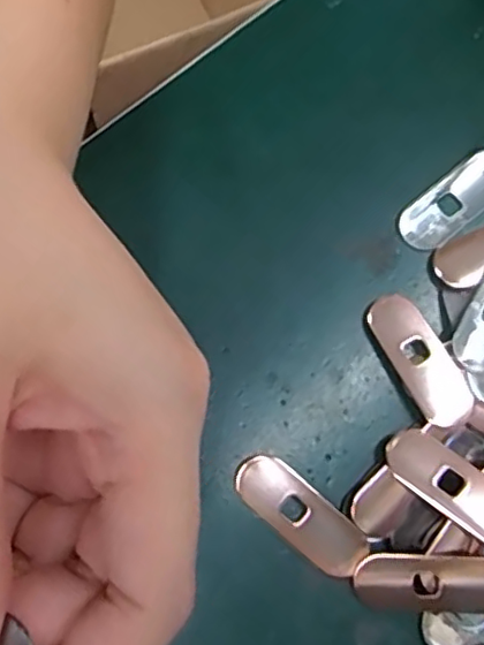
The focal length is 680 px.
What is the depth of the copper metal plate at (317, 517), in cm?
23.2
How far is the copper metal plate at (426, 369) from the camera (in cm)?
24.3
